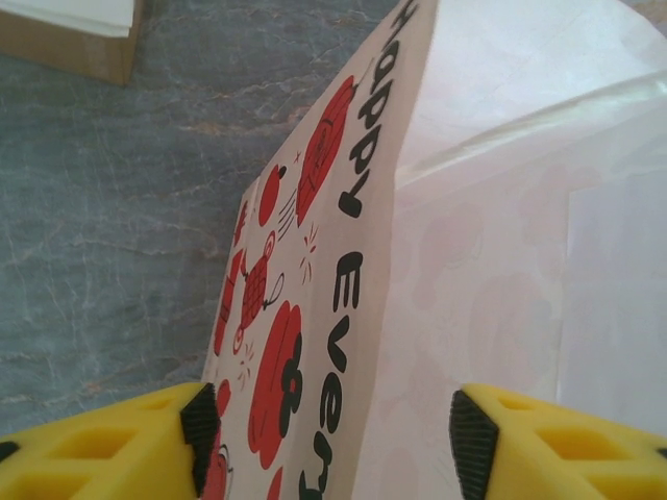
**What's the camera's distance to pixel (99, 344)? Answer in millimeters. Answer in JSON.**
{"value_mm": 281}

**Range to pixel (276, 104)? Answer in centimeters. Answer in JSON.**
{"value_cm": 36.0}

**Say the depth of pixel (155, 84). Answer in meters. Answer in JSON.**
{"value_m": 0.319}

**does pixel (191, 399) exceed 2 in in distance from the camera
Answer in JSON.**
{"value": true}

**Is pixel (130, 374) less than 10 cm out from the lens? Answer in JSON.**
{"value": false}

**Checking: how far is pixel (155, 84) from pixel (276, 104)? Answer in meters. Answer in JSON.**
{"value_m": 0.099}

